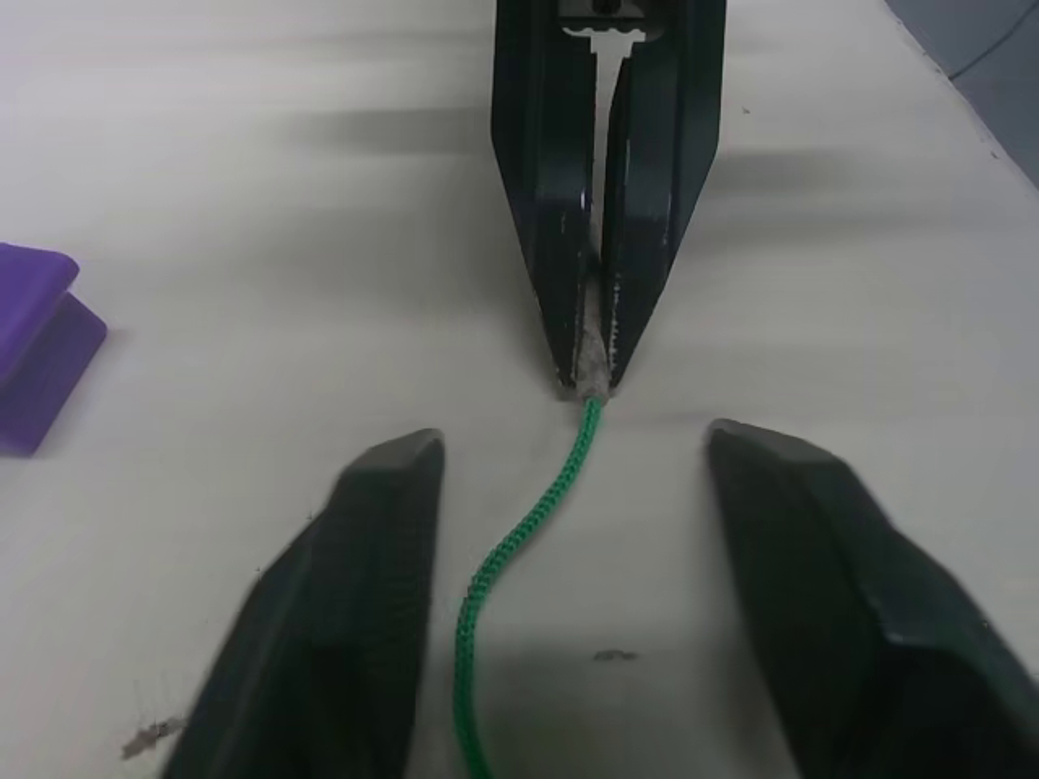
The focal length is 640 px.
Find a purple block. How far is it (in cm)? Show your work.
Location: (52, 336)
Endpoints: (53, 253), (53, 422)
Size in pixels = 422 − 253 = 169 px
Real size ≈ 2.8 cm
Depth = focal length × real size ÷ size in pixels = 640 × 2.8 ÷ 169 = 10.6 cm
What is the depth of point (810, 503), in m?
0.07
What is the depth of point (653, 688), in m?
0.08
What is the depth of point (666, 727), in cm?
8.1
